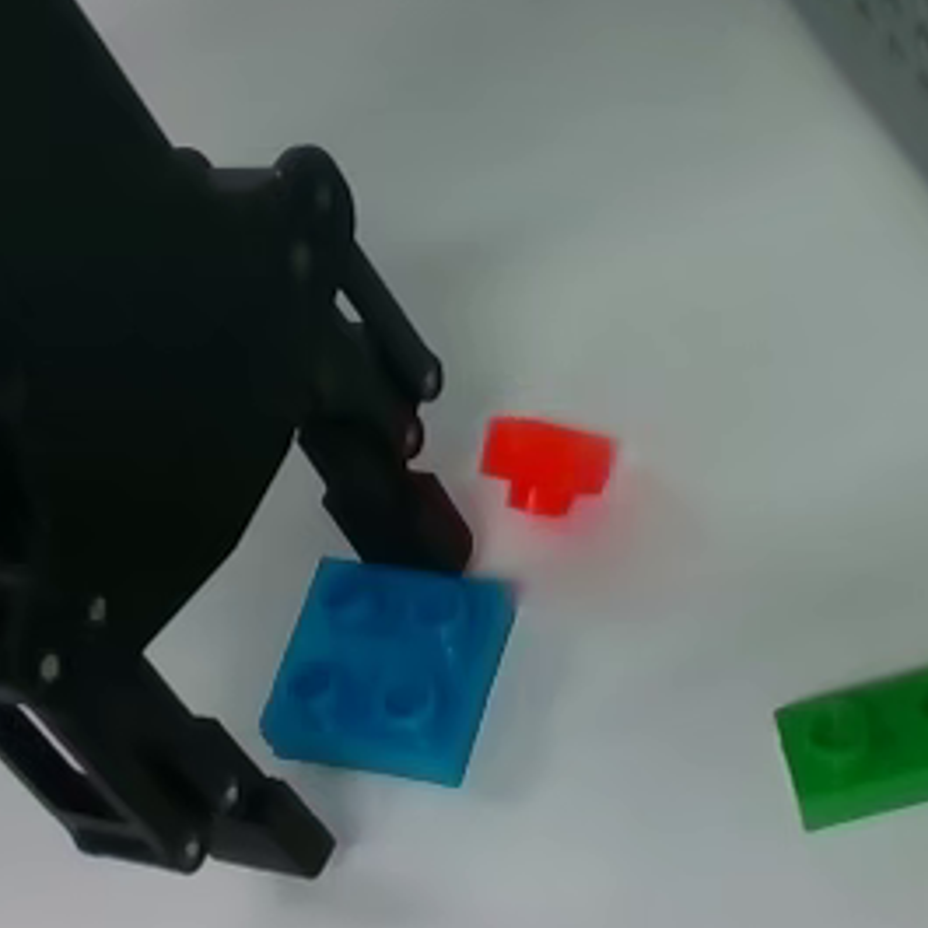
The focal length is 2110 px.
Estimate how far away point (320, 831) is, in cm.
30.5
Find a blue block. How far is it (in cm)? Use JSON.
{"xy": [393, 653], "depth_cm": 31.9}
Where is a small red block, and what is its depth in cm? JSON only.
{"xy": [555, 467], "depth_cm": 33.1}
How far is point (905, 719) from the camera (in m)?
0.294
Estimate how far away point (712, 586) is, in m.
0.324
